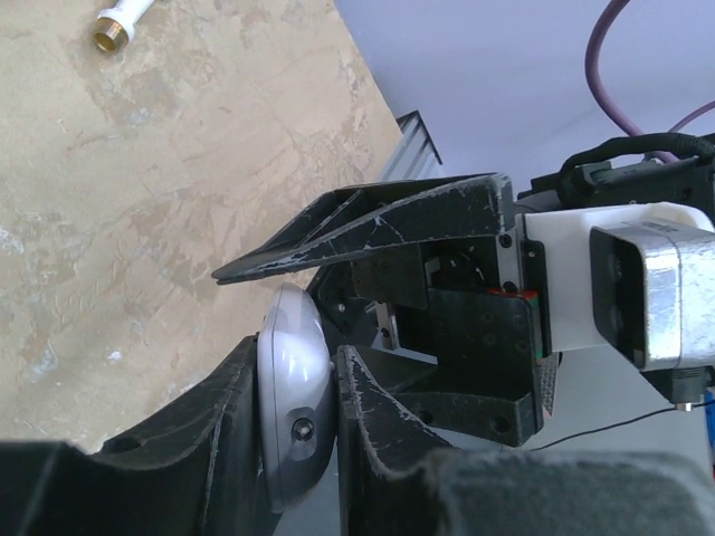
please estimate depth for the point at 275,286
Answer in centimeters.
47.1 cm.
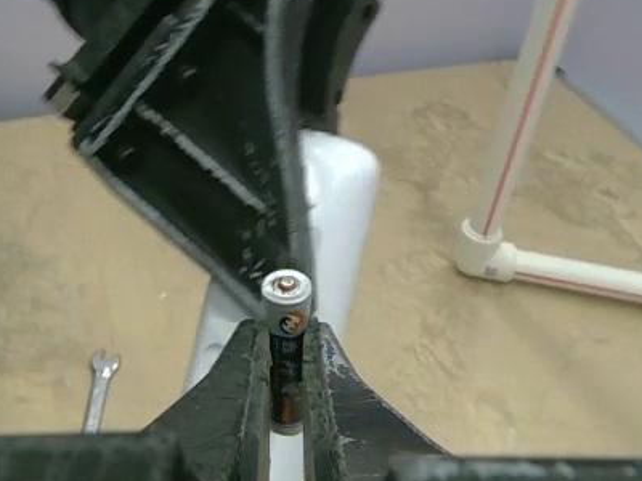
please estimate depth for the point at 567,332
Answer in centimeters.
57.4 cm.
